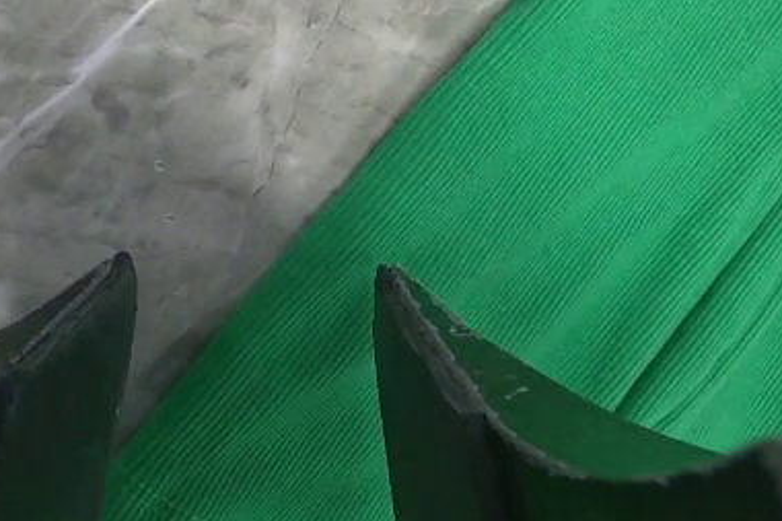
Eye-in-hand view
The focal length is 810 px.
<question>Lateral offset, tool tip to the ribbed green fabric at pixel (671,184)? Round it.</question>
<answer>Right 4 inches.</answer>
<question>How much distance separates the camera from the ribbed green fabric at pixel (671,184)? Round it.</question>
<answer>Approx. 7 inches.</answer>
